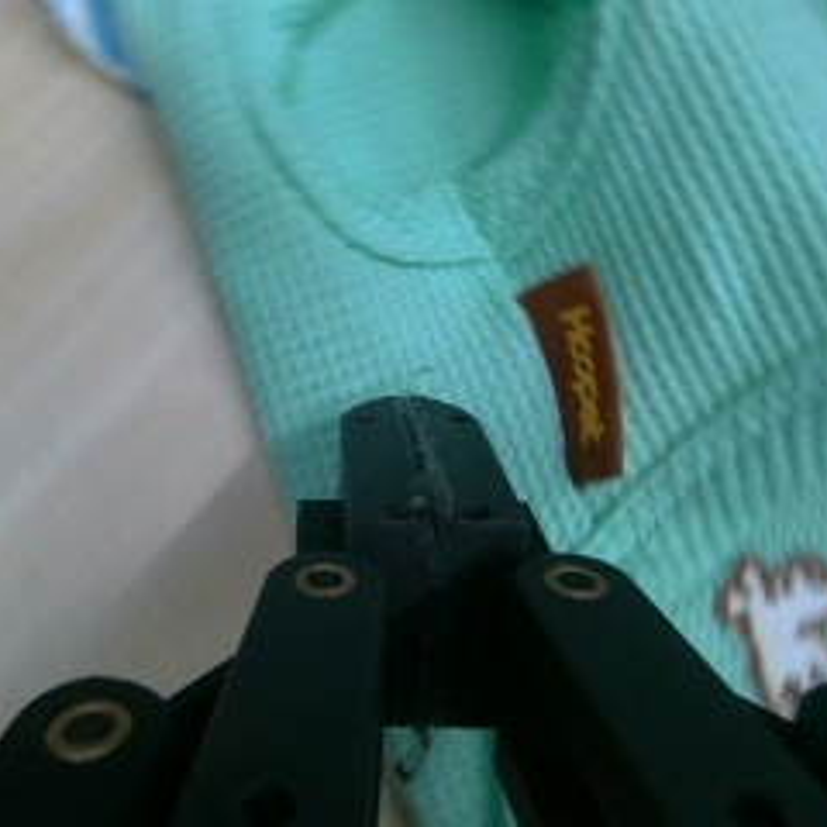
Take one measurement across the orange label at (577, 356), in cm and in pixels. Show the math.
Actual size ≈ 2.8 cm
Opposite edges: (556, 281), (611, 476)
Apparent size = sqrt((611 - 556)^2 + (476 - 281)^2) = 203 px
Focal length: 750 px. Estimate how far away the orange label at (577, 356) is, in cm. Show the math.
Distance = focal length * actual size / apparent size = 750 * 2.8 / 203 = 10.3 cm
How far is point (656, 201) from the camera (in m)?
0.099
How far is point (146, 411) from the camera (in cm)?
11.5
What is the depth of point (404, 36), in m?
0.125
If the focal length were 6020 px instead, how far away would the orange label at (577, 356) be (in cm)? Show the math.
Distance = focal length * actual size / apparent size = 6020 * 2.8 / 203 = 83.0 cm
